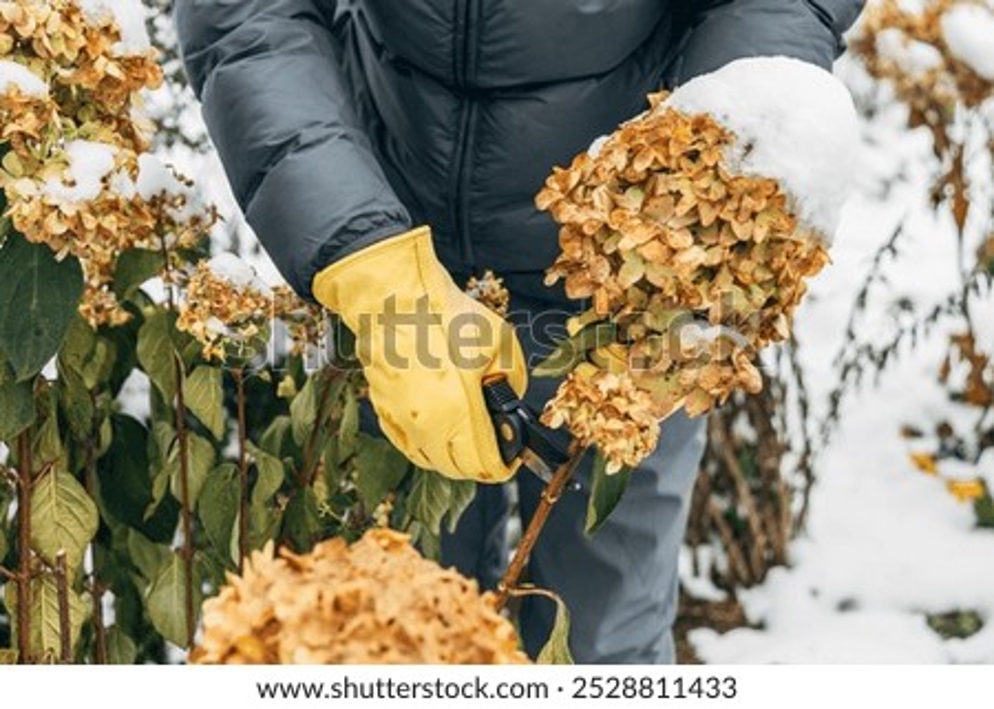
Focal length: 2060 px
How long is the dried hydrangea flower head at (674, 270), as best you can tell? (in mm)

249

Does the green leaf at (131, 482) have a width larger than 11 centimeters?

No

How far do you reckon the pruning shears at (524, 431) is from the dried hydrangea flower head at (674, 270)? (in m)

0.209

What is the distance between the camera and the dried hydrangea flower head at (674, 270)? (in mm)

1175

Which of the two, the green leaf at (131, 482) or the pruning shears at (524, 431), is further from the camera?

green leaf

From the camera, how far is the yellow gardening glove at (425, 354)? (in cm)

135.1

